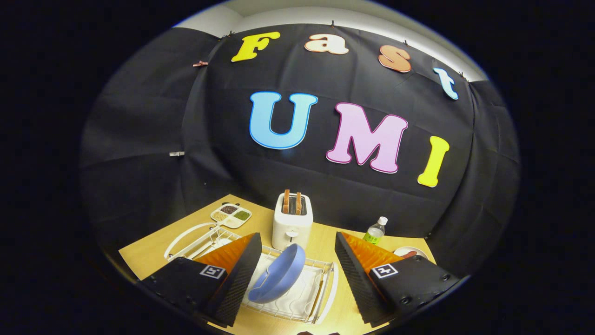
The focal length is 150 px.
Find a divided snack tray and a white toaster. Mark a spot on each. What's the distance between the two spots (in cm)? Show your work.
Divided snack tray: pixel (230, 214), depth ≈ 58.3 cm
White toaster: pixel (292, 226), depth ≈ 41.2 cm
Difference in the image plane ≈ 28.1 cm
Depth difference = 58.3 - 41.2 = 17.1 cm
Total distance = sqrt(difference in the image plane^2 + depth difference^2) = sqrt(28.1^2 + 17.1^2) = 32.9 cm
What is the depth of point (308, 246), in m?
0.512
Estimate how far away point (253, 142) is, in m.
0.698
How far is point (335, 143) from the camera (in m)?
0.636
